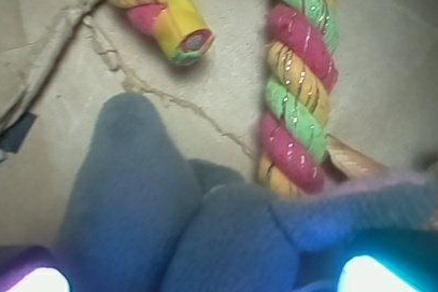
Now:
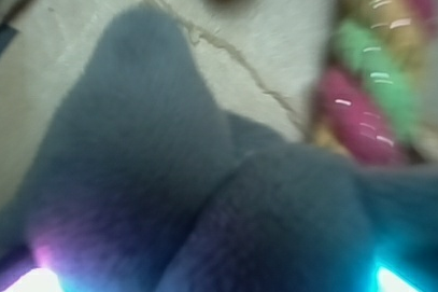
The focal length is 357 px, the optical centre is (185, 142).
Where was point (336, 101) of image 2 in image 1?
[270, 139]
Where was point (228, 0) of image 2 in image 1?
[186, 72]
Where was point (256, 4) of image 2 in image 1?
[207, 71]
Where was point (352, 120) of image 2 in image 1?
[282, 151]
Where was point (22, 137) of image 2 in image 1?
[51, 192]
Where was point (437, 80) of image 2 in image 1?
[346, 109]
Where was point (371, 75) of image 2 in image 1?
[291, 118]
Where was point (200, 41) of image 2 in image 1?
[170, 104]
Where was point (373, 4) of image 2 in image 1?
[286, 67]
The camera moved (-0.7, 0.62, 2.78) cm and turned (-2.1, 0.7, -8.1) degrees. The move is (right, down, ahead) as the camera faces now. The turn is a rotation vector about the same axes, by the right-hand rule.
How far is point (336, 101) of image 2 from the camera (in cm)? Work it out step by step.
Match in image 1: (270, 139)
Lens distortion: small
Without the rotation = (270, 139) rotated by (2.1, -0.7, 8.1) degrees = (266, 138)
Parallax in x = 266 - 336 = -70 px
Pixels from centre = 266 - 185 = 81 px
Depth = (focal length * move right - pixels from centre * move ahead) / parallax = (357 * (-0.7) - 81 * 2.78) / (-70) = (-249.9 - 225.18) / (-70) = -475.08 / (-70) = 6.8 cm
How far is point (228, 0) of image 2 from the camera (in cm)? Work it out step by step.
Match in image 1: (186, 72)
Lens distortion: small
Without the rotation = (186, 72) rotated by (2.1, -0.7, 8.1) degrees = (193, 59)
Parallax in y = 59 - 0 = 59 px
Pixels from centre = 59 - 142 = -83 px
Depth = (focal length * move down - pixels from centre * move ahead) / parallax = (357 * 0.62 - (-83) * 2.78) / 59 = (221.34 - (-230.74)) / 59 = 452.08 / 59 = 7.7 cm
